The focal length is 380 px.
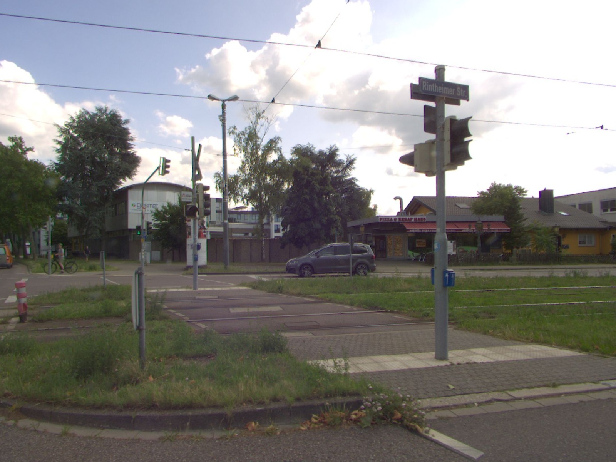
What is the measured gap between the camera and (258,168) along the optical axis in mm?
33869

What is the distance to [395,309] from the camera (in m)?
9.14

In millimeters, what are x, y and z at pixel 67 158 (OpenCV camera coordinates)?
(-27812, -8049, 42305)

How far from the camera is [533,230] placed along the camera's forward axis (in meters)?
33.8

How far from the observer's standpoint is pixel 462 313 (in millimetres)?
8289

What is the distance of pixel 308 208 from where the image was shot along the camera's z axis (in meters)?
30.0

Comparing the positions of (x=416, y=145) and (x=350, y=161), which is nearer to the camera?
(x=416, y=145)

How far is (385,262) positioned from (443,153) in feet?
96.0

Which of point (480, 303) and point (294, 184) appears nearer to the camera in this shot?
point (480, 303)

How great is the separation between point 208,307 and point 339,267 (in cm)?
1091

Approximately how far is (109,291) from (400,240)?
2869cm

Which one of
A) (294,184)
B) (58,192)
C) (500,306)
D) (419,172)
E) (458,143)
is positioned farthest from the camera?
(58,192)

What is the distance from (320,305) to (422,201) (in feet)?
128

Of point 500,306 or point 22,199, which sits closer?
point 500,306

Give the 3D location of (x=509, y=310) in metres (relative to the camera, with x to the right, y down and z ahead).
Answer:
(4.58, 1.75, 8.89)

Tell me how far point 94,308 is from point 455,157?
811cm

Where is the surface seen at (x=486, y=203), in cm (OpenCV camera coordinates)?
(1725, -260, 3790)

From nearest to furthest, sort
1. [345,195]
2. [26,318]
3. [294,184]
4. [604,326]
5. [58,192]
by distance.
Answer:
[604,326] < [26,318] < [294,184] < [58,192] < [345,195]

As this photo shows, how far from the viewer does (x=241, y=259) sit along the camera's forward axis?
37711 millimetres

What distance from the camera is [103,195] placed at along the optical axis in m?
46.0

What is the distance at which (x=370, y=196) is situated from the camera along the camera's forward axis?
71577 millimetres

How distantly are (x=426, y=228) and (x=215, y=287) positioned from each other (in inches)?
947

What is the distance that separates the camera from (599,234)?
42.7 m
